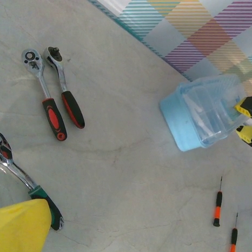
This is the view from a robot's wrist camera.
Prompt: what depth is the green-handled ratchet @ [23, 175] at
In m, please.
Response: 0.275 meters

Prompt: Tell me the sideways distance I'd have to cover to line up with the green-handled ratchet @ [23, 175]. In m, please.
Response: left: 0.173 meters

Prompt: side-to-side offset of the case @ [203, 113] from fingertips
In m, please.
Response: right: 0.110 meters

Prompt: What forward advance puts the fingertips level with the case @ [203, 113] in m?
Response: 0.375 meters

